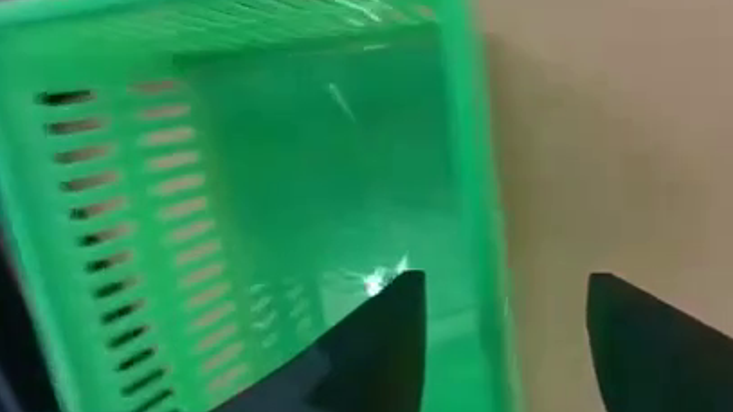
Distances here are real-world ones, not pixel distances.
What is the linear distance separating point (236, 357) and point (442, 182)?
9.3 cm

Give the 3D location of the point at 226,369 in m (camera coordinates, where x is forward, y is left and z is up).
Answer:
(0.198, 0.044, -0.053)

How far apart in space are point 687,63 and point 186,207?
0.150 metres

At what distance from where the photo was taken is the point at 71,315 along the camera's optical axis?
153 mm

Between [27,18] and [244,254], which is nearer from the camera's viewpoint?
[27,18]

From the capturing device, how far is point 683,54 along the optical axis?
0.136m

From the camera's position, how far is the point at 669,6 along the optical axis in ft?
0.444

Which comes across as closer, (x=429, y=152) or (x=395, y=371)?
(x=395, y=371)

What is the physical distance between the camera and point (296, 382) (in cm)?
6.7

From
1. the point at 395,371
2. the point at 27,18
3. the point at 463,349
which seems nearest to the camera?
the point at 395,371

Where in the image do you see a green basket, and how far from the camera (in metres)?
(217, 173), 0.203 metres

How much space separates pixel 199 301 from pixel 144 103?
61 millimetres

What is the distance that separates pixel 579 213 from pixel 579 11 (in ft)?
0.181

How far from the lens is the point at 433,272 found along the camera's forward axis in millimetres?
181

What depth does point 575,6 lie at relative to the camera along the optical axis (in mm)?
146

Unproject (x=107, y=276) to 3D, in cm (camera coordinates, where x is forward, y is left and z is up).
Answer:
(16.2, 6.6, -1.8)

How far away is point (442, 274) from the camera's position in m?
0.179

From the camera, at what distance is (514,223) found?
16.9cm
